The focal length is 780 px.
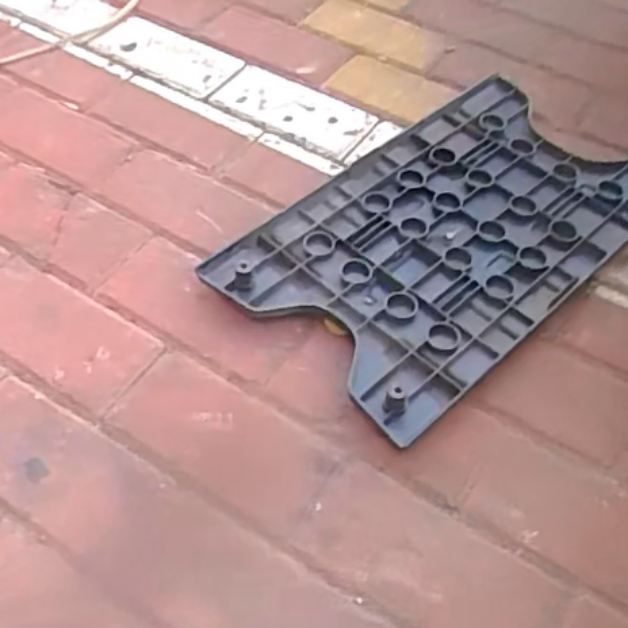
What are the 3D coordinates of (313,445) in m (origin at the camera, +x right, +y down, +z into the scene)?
(0.000, 0.111, 0.654)

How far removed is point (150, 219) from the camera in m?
0.819

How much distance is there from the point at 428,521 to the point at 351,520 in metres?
0.061

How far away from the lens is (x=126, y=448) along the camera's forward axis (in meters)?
0.656

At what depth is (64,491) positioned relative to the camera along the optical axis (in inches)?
24.92

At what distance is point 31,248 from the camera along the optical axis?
791 millimetres

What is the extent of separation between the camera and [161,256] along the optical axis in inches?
31.03

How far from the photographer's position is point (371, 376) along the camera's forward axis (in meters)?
0.674

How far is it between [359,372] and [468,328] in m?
0.116

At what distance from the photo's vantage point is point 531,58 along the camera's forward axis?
105.2cm

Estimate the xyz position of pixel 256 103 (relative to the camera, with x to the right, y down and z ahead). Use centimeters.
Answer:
(-7.0, -25.7, 94.8)

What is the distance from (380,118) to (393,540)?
525 millimetres

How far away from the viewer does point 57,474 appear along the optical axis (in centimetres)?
64.3

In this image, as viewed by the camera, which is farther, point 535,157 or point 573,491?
point 535,157

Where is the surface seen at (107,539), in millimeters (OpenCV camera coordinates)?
(-160, 174, 606)

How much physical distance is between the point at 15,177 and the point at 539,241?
566 mm

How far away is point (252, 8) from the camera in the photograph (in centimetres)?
110.3

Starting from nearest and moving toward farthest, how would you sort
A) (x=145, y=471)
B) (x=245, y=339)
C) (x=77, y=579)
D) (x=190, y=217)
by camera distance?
(x=77, y=579), (x=145, y=471), (x=245, y=339), (x=190, y=217)

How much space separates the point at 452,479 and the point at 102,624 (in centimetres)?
28.9

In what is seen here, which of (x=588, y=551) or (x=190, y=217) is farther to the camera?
(x=190, y=217)

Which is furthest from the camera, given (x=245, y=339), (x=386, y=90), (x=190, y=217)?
(x=386, y=90)

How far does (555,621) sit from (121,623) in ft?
1.043

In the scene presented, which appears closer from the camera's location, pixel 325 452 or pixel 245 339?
pixel 325 452
